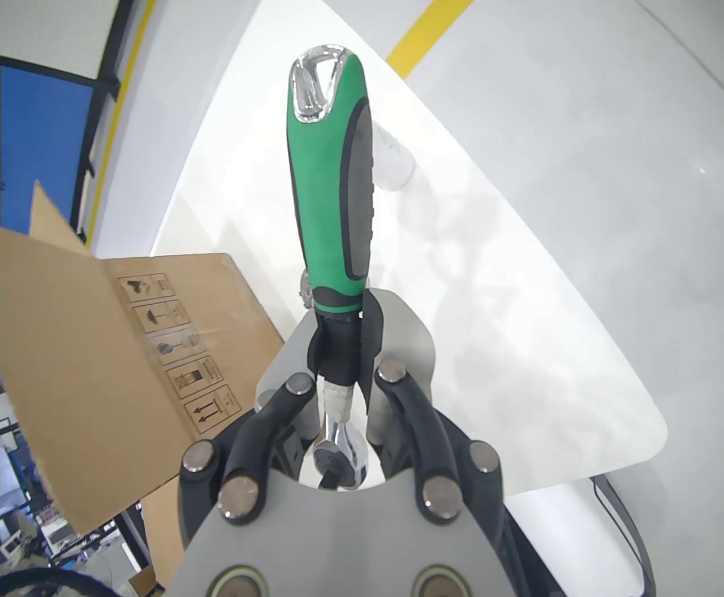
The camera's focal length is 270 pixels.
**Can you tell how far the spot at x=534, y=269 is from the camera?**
8.7 inches

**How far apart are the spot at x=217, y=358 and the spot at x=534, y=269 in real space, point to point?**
12.8 inches

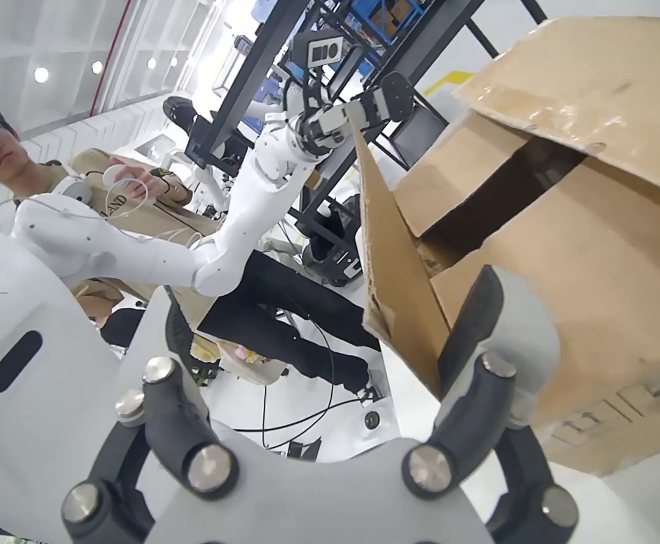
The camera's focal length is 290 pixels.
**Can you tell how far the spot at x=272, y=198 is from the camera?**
20.4 inches

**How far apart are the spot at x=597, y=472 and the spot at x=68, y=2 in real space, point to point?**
215.5 inches

